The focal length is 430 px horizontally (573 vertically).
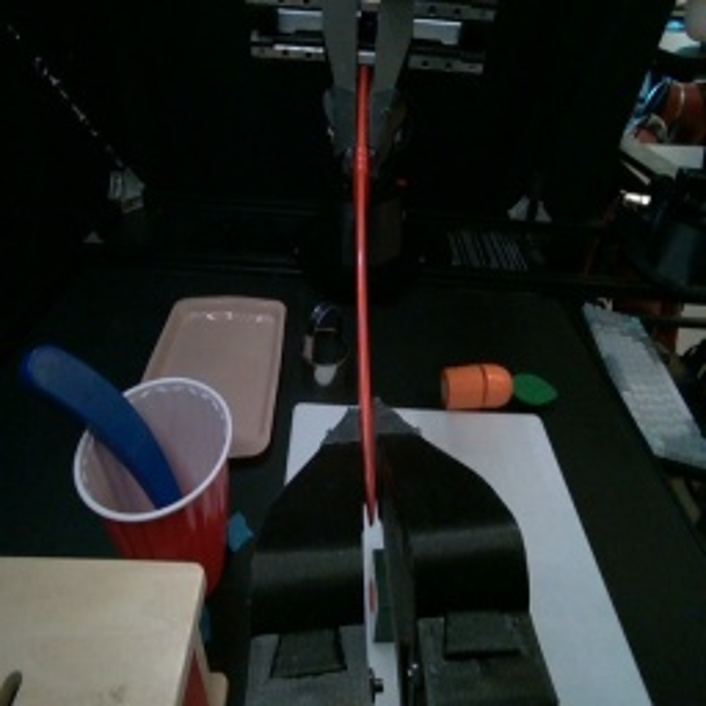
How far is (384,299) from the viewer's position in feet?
1.796

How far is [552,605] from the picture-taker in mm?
299

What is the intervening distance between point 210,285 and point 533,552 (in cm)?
42.4

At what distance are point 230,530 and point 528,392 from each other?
0.300 meters

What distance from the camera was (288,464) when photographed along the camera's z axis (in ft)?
1.190

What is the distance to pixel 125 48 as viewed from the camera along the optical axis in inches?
23.32

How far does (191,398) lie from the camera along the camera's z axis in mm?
280

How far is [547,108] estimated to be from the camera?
61.1cm

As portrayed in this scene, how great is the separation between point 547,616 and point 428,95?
52.3 cm

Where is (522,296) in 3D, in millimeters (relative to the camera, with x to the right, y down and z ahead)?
(225, -58, 570)

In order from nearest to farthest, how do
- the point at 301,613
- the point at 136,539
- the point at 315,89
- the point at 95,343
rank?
1. the point at 301,613
2. the point at 136,539
3. the point at 95,343
4. the point at 315,89

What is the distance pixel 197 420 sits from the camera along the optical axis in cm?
28.4

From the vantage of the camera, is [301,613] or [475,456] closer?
[301,613]

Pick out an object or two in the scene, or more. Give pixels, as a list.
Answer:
- knife (362,304)

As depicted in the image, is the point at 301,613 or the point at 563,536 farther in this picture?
the point at 563,536

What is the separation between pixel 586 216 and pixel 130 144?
2.349 feet

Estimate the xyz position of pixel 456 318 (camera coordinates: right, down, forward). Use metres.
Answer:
(0.125, -0.033, 0.526)

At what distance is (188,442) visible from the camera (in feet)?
0.950
